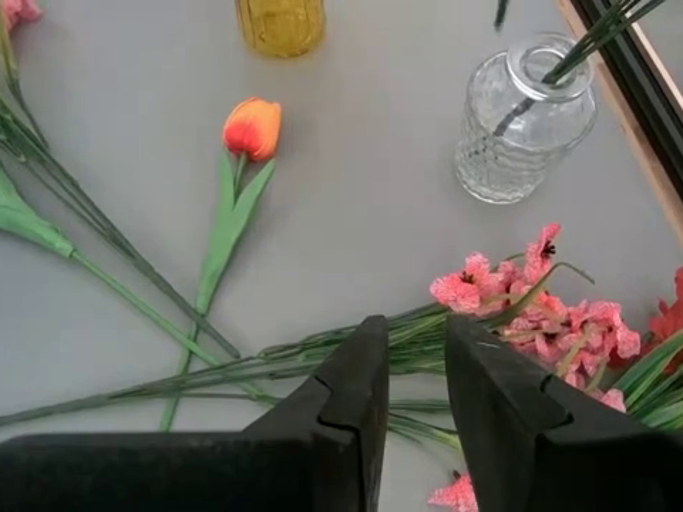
pink spray position in the image	[538, 306]
